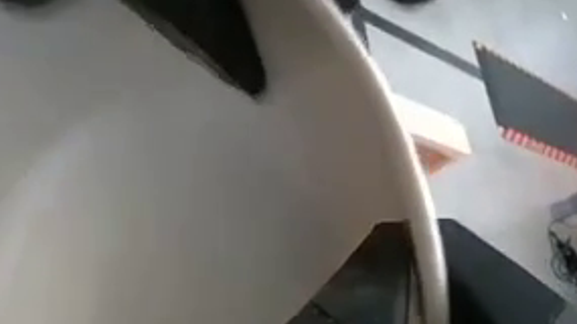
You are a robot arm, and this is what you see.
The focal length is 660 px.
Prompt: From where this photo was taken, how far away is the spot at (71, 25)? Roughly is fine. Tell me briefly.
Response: Maybe 16 cm.

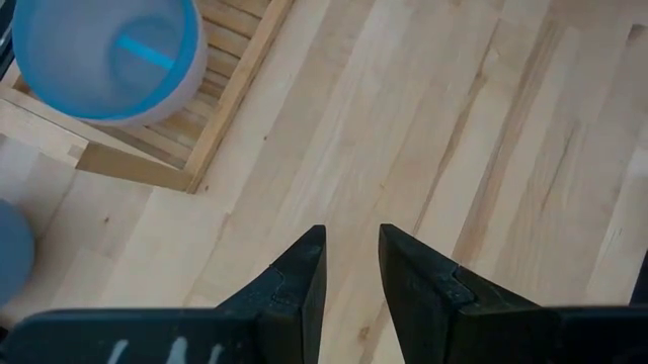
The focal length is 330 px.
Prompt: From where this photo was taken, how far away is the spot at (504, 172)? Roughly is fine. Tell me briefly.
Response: Maybe 36 cm.

